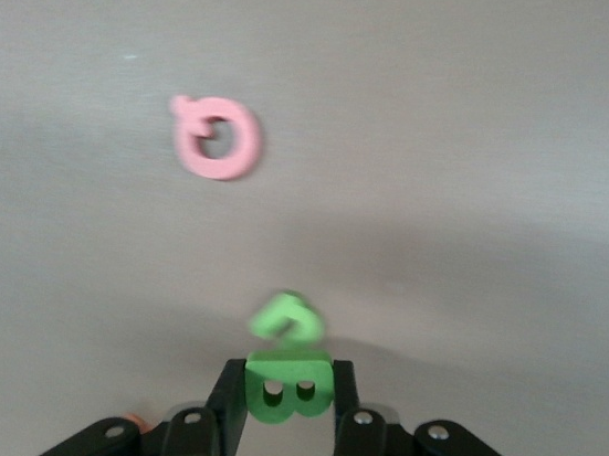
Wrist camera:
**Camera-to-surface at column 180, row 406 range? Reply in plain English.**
Around 19.2 cm.

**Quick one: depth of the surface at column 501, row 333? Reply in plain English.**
Roughly 18.1 cm.

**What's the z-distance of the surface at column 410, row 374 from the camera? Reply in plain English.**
About 18.6 cm from the camera.

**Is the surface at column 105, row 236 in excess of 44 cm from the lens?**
no

